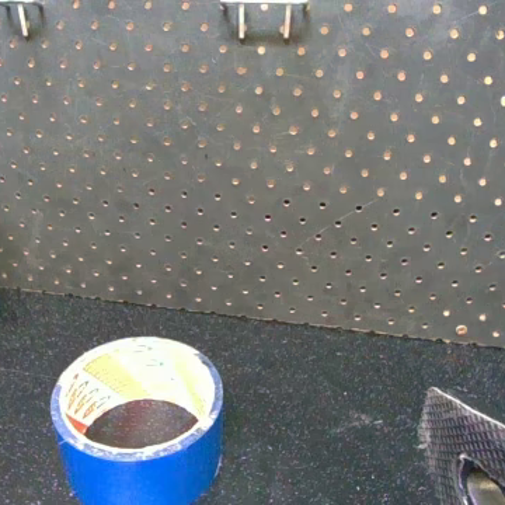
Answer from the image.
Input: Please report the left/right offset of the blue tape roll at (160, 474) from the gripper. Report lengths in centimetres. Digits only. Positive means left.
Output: 2.4
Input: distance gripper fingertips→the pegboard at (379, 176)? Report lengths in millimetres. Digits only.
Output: 263
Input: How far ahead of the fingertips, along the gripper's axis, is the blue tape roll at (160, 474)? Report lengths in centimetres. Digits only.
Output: 7.3
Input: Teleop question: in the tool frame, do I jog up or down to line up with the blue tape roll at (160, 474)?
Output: down
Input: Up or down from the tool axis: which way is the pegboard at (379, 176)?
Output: down
